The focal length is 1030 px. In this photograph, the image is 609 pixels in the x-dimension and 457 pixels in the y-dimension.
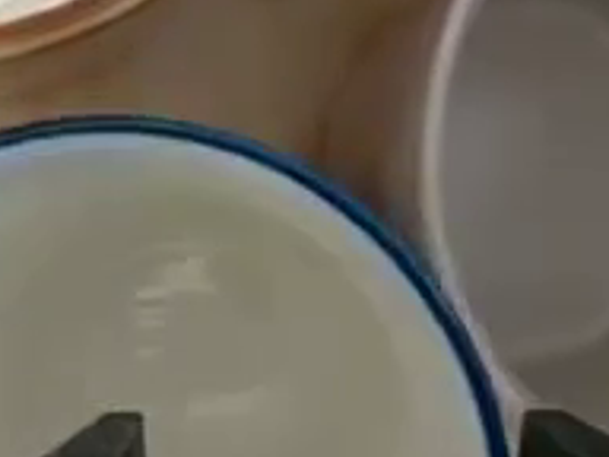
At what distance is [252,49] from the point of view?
229 millimetres

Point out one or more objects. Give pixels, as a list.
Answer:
- blue-rimmed mug [255,445]

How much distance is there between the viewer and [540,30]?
24.4 centimetres

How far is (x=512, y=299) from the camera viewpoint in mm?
244

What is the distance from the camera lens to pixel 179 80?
22.5cm

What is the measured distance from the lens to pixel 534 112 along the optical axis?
0.800 feet

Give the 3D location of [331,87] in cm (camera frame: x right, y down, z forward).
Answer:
(0.6, -3.1, 23.3)

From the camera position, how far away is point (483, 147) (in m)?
0.241

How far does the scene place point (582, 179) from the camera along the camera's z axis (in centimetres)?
24.7

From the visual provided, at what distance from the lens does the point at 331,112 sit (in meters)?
0.225

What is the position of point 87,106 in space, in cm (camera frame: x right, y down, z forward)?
(-4.7, -2.6, 22.2)
